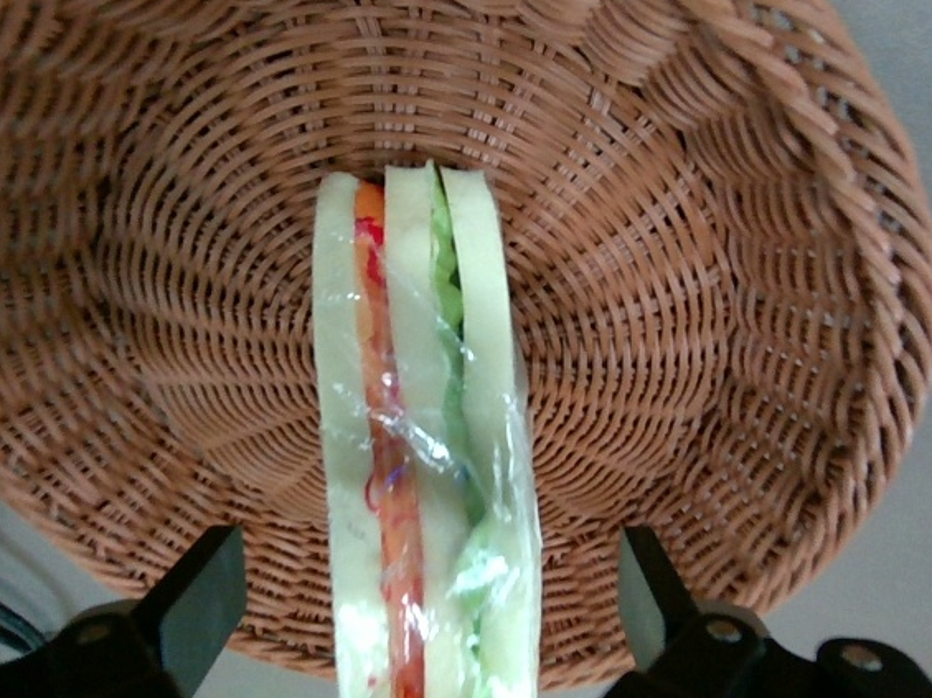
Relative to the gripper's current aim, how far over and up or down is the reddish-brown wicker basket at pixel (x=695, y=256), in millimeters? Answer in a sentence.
Depth aside, aligning with the reddish-brown wicker basket at pixel (x=695, y=256) needs a move of 77mm right and 69mm up.

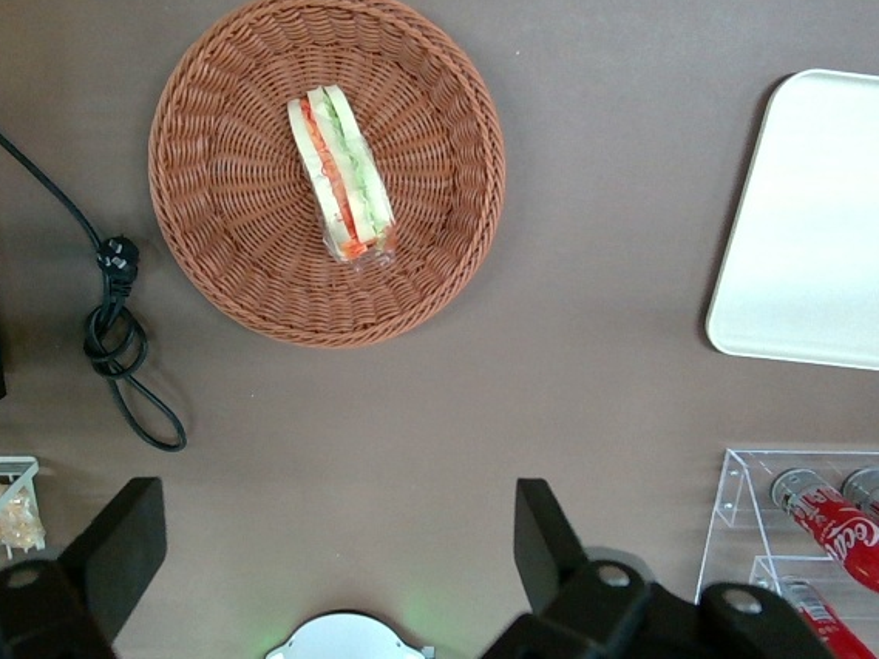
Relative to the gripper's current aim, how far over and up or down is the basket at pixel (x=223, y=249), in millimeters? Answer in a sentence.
Depth aside, aligning with the basket at pixel (x=223, y=249) needs a move of 135mm left and 32mm up.

